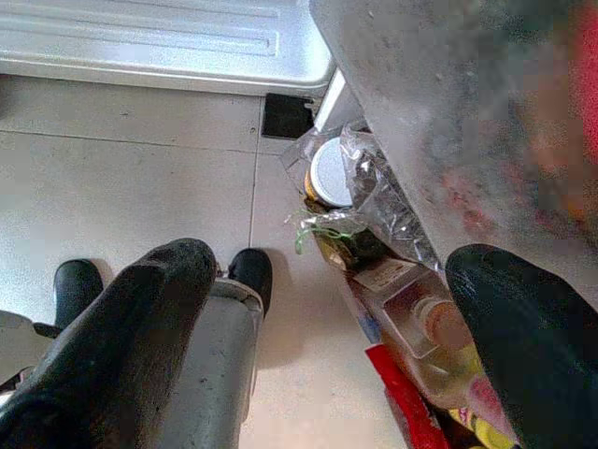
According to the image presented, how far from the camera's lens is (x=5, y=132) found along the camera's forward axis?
580mm

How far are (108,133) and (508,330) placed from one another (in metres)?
0.638

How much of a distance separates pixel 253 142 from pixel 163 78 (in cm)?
16.5

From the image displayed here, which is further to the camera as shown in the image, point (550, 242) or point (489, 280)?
point (550, 242)

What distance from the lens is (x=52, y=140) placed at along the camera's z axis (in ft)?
1.925

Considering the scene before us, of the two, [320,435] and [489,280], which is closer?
[489,280]

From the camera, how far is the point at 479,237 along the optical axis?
12.6 centimetres

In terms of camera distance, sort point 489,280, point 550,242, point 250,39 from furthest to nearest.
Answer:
point 250,39 → point 550,242 → point 489,280

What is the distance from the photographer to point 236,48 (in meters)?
0.533

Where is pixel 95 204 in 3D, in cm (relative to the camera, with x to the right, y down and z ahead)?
(-32.3, -2.6, 59.8)

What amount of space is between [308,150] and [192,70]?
0.692ft

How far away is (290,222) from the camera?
0.620 metres

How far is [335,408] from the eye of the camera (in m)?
0.631

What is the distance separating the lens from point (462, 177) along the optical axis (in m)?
0.124

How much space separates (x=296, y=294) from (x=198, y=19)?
42.4cm

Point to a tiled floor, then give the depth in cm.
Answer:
[121,178], 60.0 cm

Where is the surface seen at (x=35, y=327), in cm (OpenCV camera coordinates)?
(-39.1, 15.8, 55.7)

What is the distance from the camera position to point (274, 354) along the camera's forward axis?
630 mm
